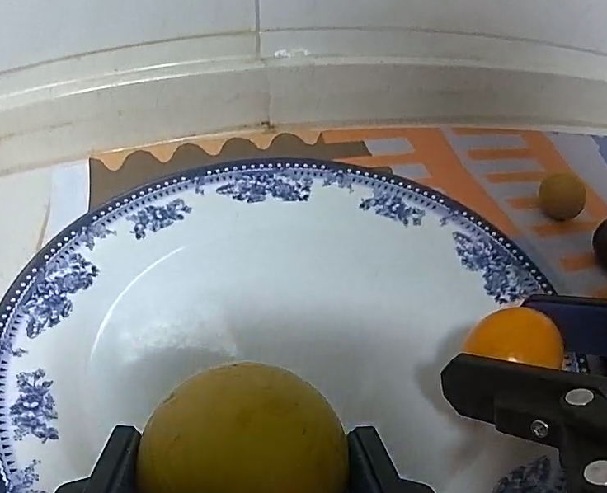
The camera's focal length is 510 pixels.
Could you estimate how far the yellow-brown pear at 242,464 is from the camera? 0.089 meters
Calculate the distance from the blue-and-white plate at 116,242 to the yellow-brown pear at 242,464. 0.143 meters
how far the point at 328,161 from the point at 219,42 0.106 meters
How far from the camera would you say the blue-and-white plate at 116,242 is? 0.207 meters
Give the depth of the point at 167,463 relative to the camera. 0.091 meters
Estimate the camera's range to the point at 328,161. 0.254 meters
